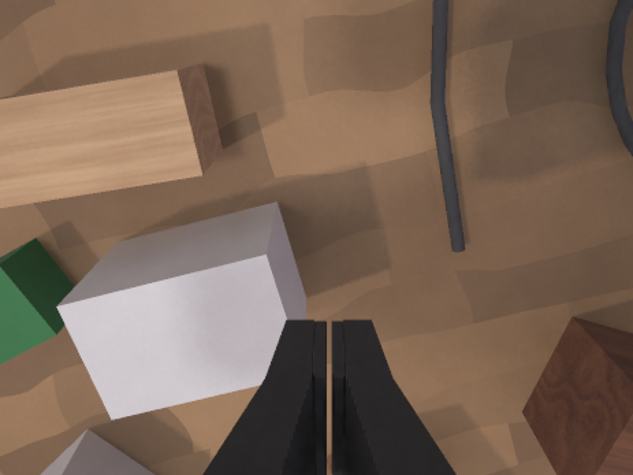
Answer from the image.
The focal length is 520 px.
the point at <55, 290> z distance from camera (mm): 181
the block near <86, 137> distance from lens (mm): 138
far object the point at <99, 425> vs the point at <614, 75>: point at <99, 425>
distance from camera to the point at <615, 110> (mm): 166
